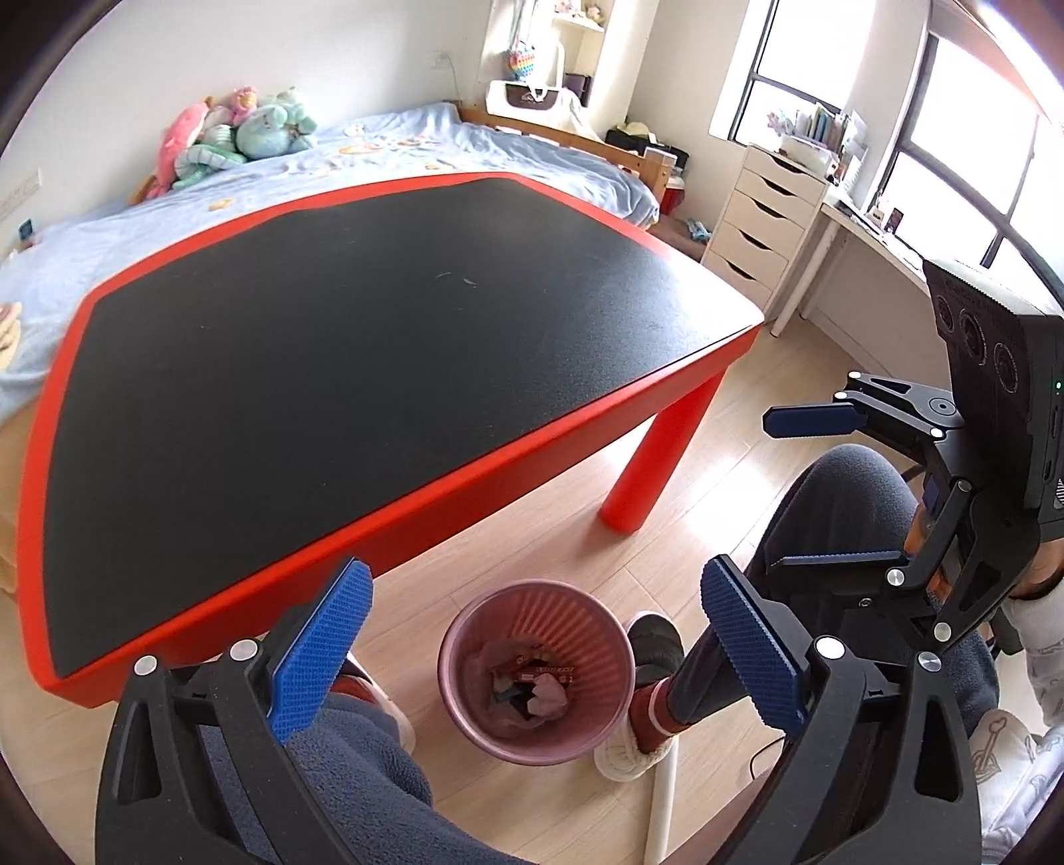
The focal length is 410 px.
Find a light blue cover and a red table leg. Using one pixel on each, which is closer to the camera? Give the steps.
Light blue cover: at (419, 142), depth ~ 100.9 cm
Red table leg: at (633, 497), depth ~ 67.1 cm
Compare the depths: 67.1 < 100.9
Answer: red table leg
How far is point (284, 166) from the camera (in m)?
0.751
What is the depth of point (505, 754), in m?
0.312
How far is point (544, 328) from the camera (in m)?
0.290
